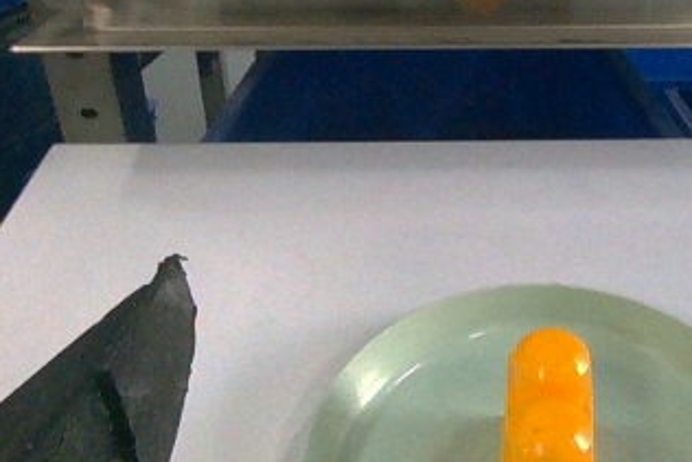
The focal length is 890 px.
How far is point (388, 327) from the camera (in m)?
0.393
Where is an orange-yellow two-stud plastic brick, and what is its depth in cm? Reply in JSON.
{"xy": [550, 452], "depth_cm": 27.7}
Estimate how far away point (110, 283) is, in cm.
41.2
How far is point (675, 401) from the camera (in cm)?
35.3
